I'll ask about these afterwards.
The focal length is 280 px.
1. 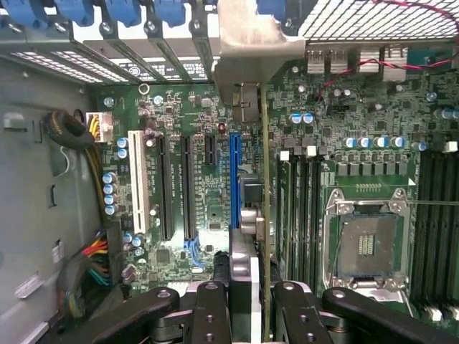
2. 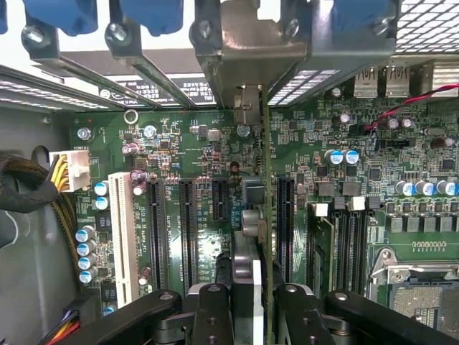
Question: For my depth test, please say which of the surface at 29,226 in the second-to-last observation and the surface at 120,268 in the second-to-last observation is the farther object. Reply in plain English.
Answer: Ranking the surface at 29,226 in the second-to-last observation and the surface at 120,268 in the second-to-last observation by depth, the farther comes out as the surface at 120,268 in the second-to-last observation.

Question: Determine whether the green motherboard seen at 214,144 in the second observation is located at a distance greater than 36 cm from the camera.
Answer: nope

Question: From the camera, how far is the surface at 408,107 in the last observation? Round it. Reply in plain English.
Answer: The distance between the lens and the surface at 408,107 in the last observation is 17 cm.

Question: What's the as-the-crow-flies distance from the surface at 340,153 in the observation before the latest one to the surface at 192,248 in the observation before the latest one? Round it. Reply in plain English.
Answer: The real-world distance between the surface at 340,153 in the observation before the latest one and the surface at 192,248 in the observation before the latest one is approximately 15 cm.

